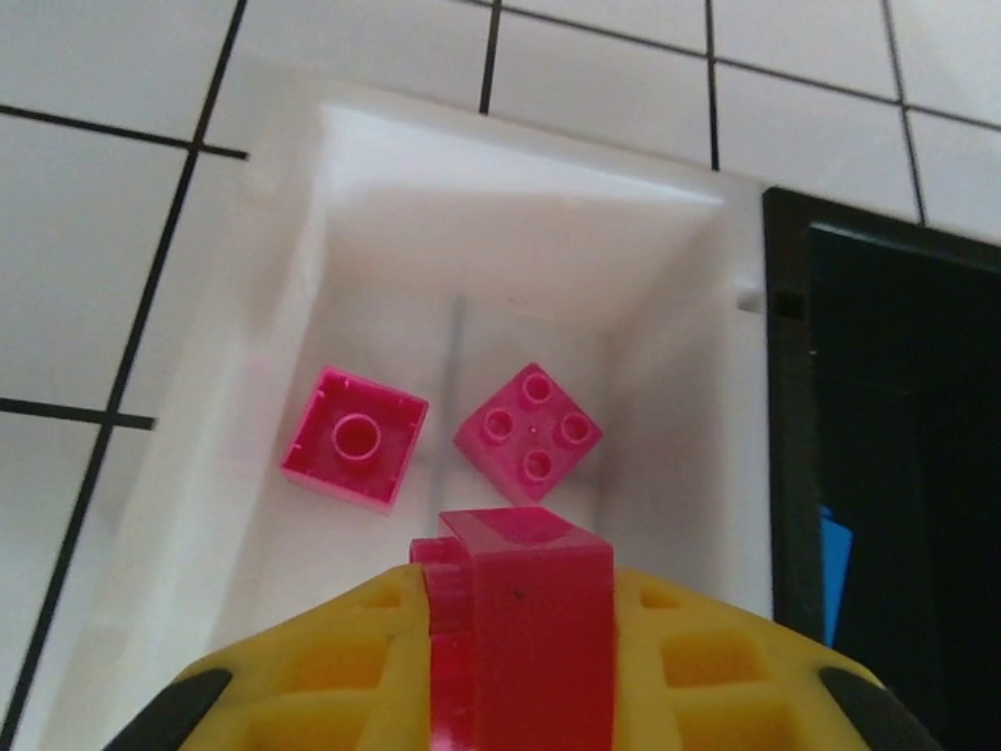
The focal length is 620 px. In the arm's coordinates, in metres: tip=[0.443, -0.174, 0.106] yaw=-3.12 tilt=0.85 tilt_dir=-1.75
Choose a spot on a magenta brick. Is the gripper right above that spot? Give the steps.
Magenta brick: pixel (524, 571)
Spot straight below the gripper: (506, 604)
Error right in the image ≈ -0.003 m
Error up in the image ≈ 0.003 m
Image right, in the arm's axes = (cos(yaw), sin(yaw)) = (cos(-3.12), sin(-3.12)) = (-1.000, -0.022)
Image up, in the arm's axes = (-sin(yaw), cos(yaw)) = (0.022, -1.000)
Move = error right × image right + error up × image up = -0.003 × (-1.000, -0.022) + 0.003 × (0.022, -1.000) = (0.003, -0.003) m
New position = tip + move = (0.443, -0.174) + (0.003, -0.003) = (0.446, -0.177) m
Distance to move = √(0.003² + (-0.003)²) = 0.004 m
Lined up (within 0.02 m)? 0.004 < 0.02, so yes
